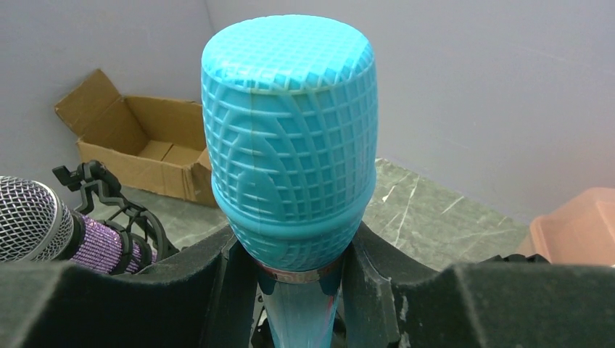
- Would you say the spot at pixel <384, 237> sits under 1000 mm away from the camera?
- yes
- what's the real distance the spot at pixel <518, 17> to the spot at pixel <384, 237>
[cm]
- I'd say 37.9 cm.
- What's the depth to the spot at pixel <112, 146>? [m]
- Somewhere near 0.631 m.
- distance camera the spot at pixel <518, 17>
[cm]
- 38.3 cm.
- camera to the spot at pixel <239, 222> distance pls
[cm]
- The camera is 8.2 cm from the spot at pixel <239, 222>.
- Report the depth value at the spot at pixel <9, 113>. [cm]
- Around 49.6 cm.
